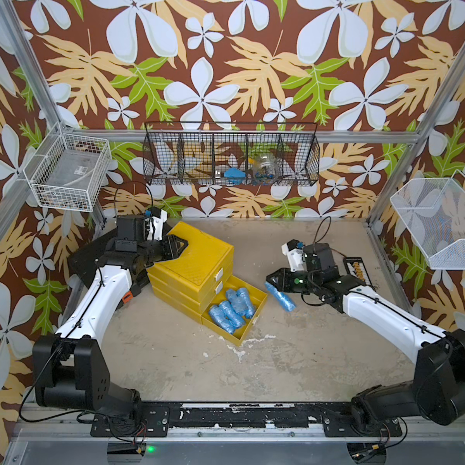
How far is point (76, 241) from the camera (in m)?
1.087
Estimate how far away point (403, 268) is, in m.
1.072
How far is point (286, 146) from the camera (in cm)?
97.0
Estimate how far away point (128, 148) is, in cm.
100.5
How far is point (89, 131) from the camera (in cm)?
95.1
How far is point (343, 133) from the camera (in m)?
0.968
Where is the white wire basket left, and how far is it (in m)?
(66, 169), 0.871 m
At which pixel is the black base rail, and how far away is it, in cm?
(283, 419), 76.6 cm
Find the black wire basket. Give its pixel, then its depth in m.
(197, 152), 0.982 m
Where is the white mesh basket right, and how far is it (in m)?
(431, 208), 0.913 m
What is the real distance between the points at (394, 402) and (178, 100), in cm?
95.1
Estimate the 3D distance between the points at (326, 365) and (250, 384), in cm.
23.8
